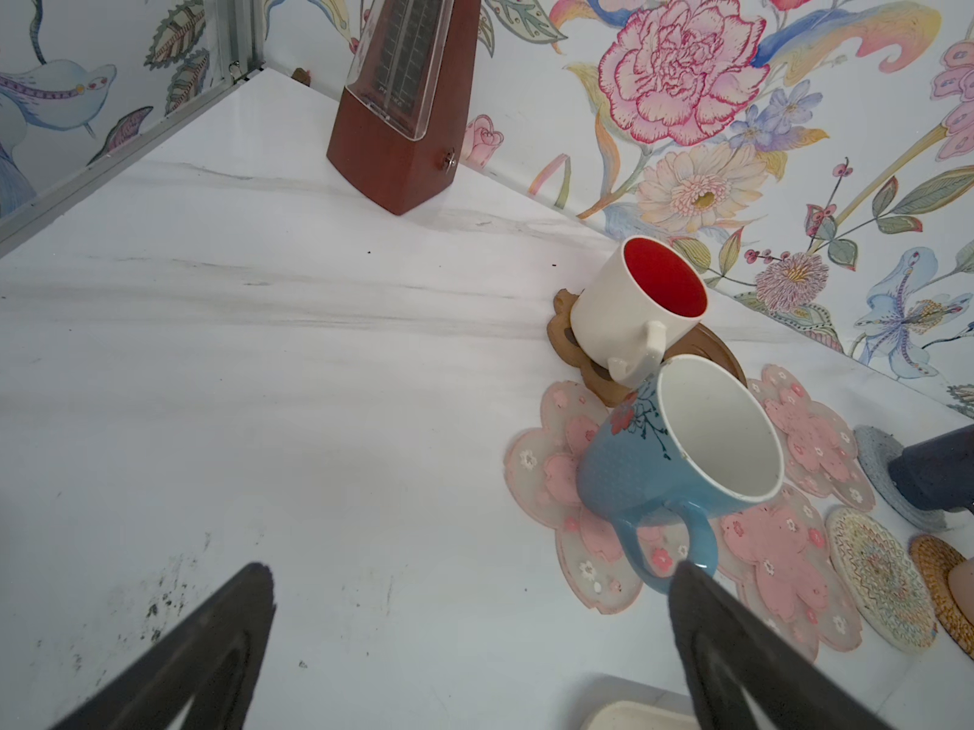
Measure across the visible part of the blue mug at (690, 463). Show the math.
Real span ≈ 11.3 cm
Edges: (618, 536), (755, 399)
Apparent span = √((755 − 618)² + (536 − 399)²) = 194 px
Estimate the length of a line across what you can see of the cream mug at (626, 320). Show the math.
Real span ≈ 11.1 cm
Edges: (593, 360), (681, 257)
Apparent span = √((681 − 593)² + (360 − 257)²) = 135 px
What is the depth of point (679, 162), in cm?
47.8
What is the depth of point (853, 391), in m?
0.52
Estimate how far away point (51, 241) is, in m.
0.25
